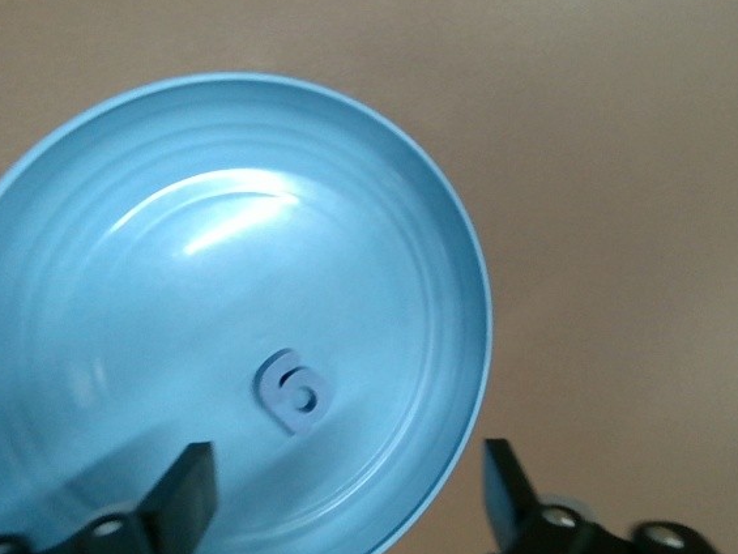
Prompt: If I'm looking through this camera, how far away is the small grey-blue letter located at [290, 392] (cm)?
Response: 20.3 centimeters

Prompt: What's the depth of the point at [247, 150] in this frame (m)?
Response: 0.194 meters

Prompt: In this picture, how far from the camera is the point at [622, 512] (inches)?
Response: 12.2 inches

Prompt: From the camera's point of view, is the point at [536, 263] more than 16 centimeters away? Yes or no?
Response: Yes

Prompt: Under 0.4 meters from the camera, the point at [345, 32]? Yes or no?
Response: Yes

